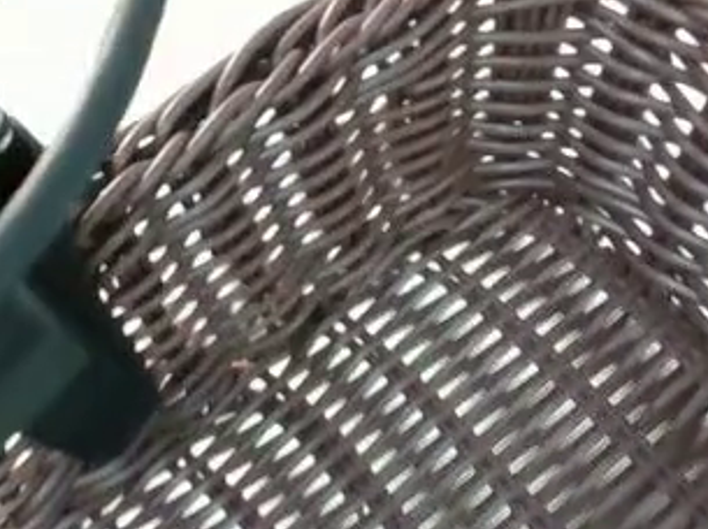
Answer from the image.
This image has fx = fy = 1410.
Looking at this photo, would you say pixel x=342, y=226 is nearer to the camera than pixel x=94, y=367? True or false? Answer: false
What's the length of the vector from pixel x=224, y=335 to pixel x=569, y=209? (Unit: millimetres) Digits only. Answer: 97
how far away is pixel x=658, y=486 from the camera in this shot
(Unit: millimetres) Digits only. Answer: 348
What's the range from the camera to pixel x=439, y=168? (Unit: millimetres) Digits only. Answer: 362
Report the depth value at pixel x=465, y=10. (Unit: millimetres) Digits only. Answer: 321
